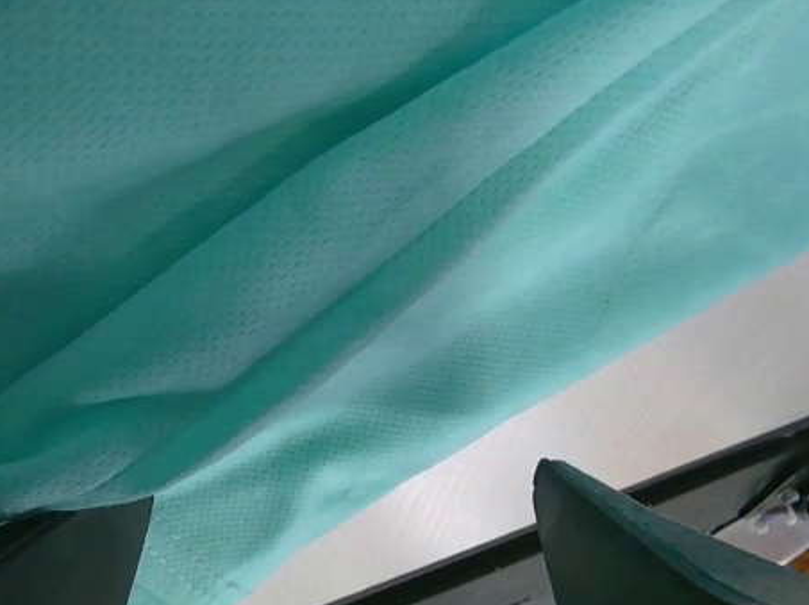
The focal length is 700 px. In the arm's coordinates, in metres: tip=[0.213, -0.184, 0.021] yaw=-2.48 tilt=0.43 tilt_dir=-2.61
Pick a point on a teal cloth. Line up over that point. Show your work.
Teal cloth: at (220, 232)
Going straight down, the gripper lands at: (315, 432)
Error right in the image ≈ -0.012 m
Error up in the image ≈ 0.056 m
Image right, in the arm's axes = (cos(yaw), sin(yaw)) = (cos(-2.48), sin(-2.48)) = (-0.789, -0.614)
Image up, in the arm's axes = (-sin(yaw), cos(yaw)) = (0.614, -0.789)
Move = error right · image right + error up · image up = -0.012 · (-0.789, -0.614) + 0.056 · (0.614, -0.789) = (0.044, -0.037) m
New position = tip + move = (0.213, -0.184) + (0.044, -0.037) = (0.257, -0.221) m
Distance to move = √(0.044² + (-0.037)²) = 0.057 m
Already lined up (within 0.02 m)? 0.057 ≥ 0.02, so no
